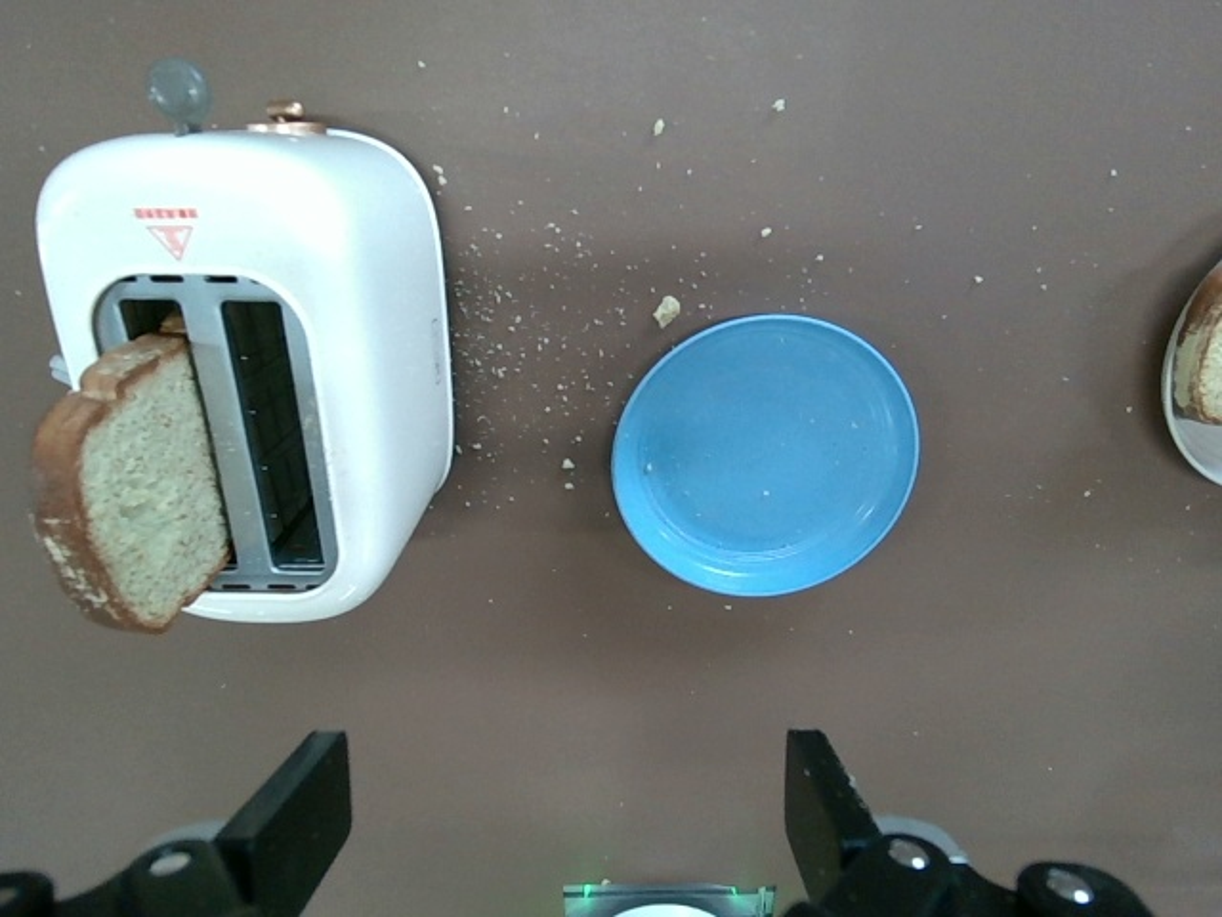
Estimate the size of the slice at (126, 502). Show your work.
True size ≈ 10.7 cm
Edge pixels: (98, 362), (152, 632)
Size in pixels = sqrt((152 - 98)^2 + (632 - 362)^2) = 275 px
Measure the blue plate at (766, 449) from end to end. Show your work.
True size ≈ 19.6 cm
Edge pixels: (613, 455), (917, 455)
Size in pixels = 917 - 613 = 304 px
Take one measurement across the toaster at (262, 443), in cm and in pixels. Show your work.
True size ≈ 22.0 cm
Edge pixels: (226, 130), (283, 622)
Size in pixels = sqrt((283 - 226)^2 + (622 - 130)^2) = 495 px
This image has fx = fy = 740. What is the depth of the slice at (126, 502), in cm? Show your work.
Distance = focal length * true size / size in pixels = 740 * 10.7 / 275 = 28.8 cm
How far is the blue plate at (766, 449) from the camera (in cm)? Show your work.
Distance = focal length * true size / size in pixels = 740 * 19.6 / 304 = 47.7 cm
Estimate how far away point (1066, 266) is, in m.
0.451
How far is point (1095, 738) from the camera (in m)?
0.604
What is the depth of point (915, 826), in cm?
63.6
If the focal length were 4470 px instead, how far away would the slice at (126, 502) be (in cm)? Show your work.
Distance = focal length * true size / size in pixels = 4470 * 10.7 / 275 = 173.9 cm
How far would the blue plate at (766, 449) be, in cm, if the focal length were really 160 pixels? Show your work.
Distance = focal length * true size / size in pixels = 160 * 19.6 / 304 = 10.3 cm
